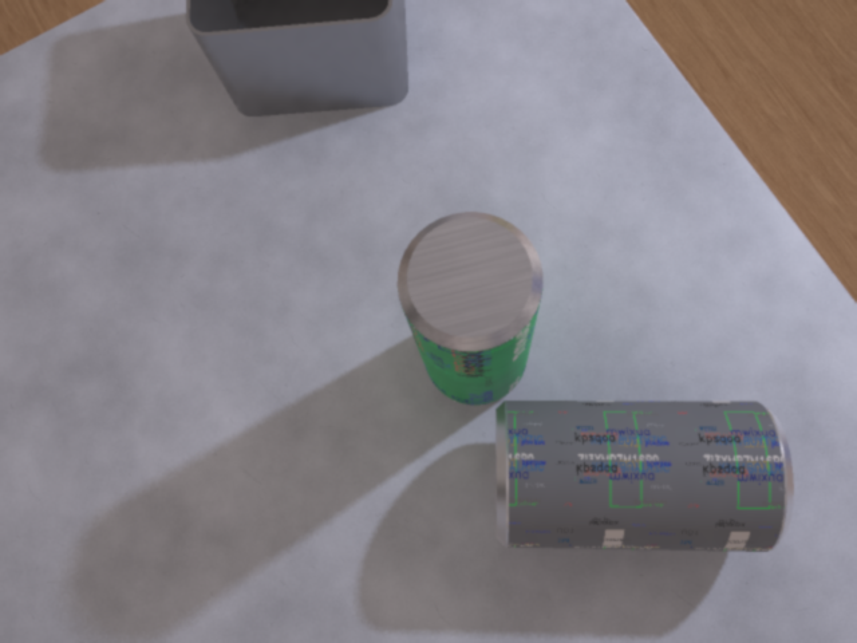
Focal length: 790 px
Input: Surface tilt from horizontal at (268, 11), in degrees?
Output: approximately 0 deg
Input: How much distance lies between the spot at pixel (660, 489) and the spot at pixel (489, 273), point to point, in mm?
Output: approximately 121 mm
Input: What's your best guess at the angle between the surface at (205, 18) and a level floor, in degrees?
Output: approximately 90 deg
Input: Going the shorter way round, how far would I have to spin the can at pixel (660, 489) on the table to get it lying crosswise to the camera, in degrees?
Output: approximately 1 deg
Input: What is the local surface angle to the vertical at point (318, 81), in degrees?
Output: approximately 0 deg
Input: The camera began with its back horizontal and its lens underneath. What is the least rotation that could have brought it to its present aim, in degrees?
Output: approximately 15 deg
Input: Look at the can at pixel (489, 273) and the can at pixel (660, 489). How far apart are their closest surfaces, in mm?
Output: approximately 6 mm
